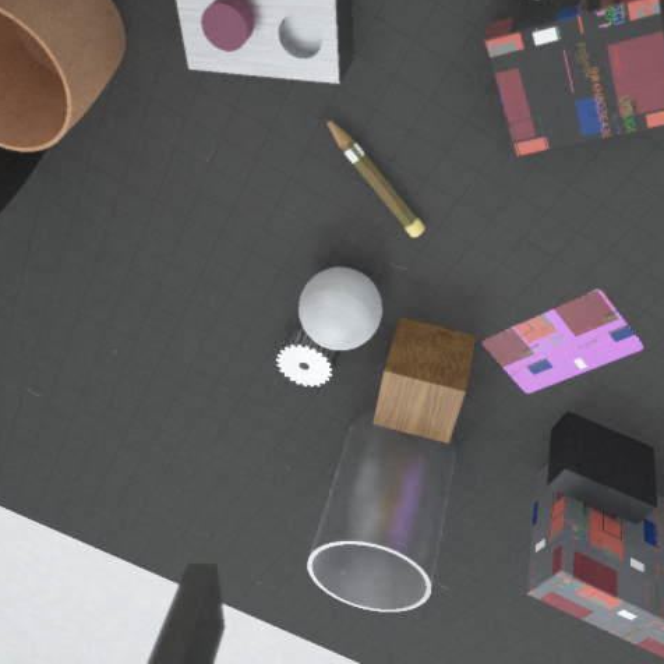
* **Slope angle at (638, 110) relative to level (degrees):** 0
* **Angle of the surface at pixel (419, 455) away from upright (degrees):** 0
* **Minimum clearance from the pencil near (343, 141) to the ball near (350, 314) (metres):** 0.038
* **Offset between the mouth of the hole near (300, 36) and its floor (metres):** 0.008
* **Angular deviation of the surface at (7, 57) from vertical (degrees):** 8
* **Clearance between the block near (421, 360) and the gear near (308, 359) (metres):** 0.035
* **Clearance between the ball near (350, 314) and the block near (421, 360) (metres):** 0.014
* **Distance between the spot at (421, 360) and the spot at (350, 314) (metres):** 0.057
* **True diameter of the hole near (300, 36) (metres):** 0.021
